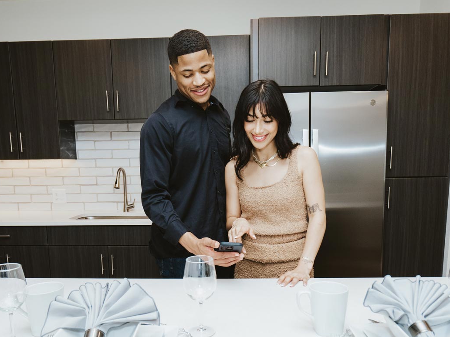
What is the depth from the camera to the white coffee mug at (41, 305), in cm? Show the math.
Opposite edges: (41, 282), (41, 336)
Physical span across the line of sight ≈ 14.3 cm
Span in pixels = 336 − 282 = 54 px
Focal length ≈ 380 px
Distance = focal length × physical span ÷ span in pixels = 380 × 14.3 ÷ 54 = 100.6 cm
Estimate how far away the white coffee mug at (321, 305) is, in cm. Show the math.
Opposite edges: (322, 281), (322, 336)
Physical span across the line of sight ≈ 13.8 cm
Span in pixels = 336 − 281 = 55 px
Distance = focal length × physical span ÷ span in pixels = 380 × 13.8 ÷ 55 = 95.3 cm
